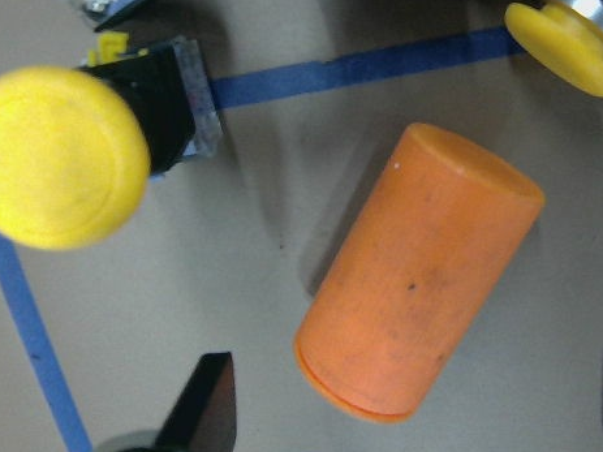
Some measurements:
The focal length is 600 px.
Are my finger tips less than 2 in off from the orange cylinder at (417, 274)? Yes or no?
Yes.
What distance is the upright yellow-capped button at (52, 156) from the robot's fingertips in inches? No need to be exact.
4 in.
